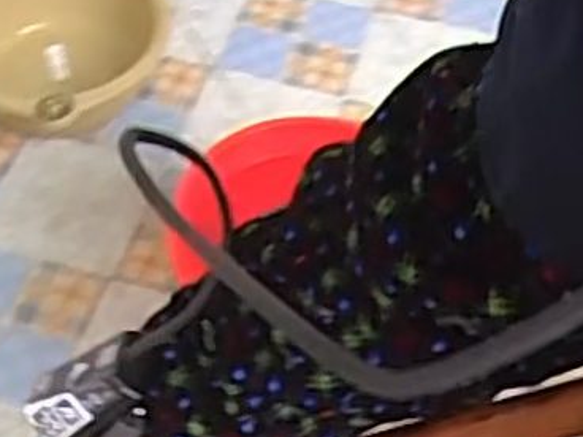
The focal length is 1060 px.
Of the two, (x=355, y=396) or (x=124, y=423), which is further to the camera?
(x=124, y=423)

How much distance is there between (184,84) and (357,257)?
1282mm

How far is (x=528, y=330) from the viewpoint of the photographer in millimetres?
189

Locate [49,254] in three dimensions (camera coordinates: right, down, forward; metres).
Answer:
(-0.329, 0.049, 1.438)

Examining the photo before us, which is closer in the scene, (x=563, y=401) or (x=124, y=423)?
(x=563, y=401)

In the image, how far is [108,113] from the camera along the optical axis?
4.940ft

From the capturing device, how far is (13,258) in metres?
1.430

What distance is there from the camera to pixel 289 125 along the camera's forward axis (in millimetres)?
1215

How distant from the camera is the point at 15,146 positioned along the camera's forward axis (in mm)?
1548

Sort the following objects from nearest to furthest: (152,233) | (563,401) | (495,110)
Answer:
(495,110) < (563,401) < (152,233)

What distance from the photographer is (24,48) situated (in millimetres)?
1635

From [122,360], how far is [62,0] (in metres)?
1.275

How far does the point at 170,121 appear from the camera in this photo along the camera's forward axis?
1.590 meters

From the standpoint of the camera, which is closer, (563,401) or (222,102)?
(563,401)

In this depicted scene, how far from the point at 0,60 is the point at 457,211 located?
1.395 meters

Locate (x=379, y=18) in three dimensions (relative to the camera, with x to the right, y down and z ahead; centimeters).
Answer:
(14.2, -32.5, 172.5)

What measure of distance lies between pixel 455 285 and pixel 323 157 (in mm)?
91

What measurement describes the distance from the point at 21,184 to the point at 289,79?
435 millimetres

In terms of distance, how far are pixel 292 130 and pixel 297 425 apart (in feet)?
2.638

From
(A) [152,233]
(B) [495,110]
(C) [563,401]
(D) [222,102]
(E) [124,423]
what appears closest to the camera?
(B) [495,110]

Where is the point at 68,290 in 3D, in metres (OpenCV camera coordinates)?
(-0.295, 0.096, 1.401)

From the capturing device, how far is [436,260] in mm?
345

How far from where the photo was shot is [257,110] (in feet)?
5.273
